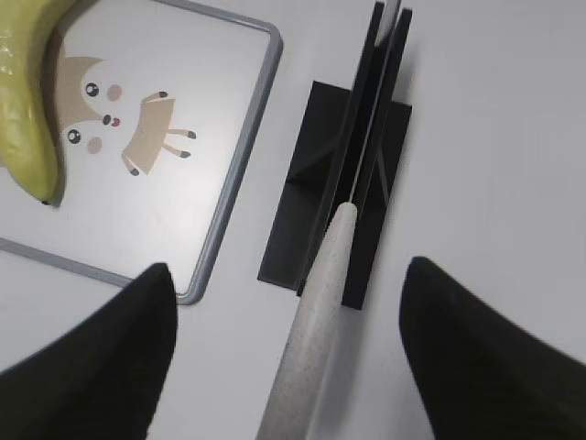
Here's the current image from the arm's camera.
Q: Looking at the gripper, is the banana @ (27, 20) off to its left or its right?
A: The banana @ (27, 20)? left.
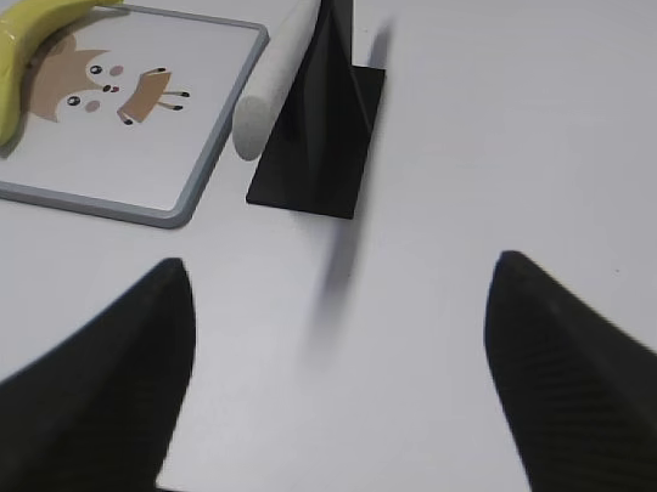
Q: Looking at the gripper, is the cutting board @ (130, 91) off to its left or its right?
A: The cutting board @ (130, 91)? left.
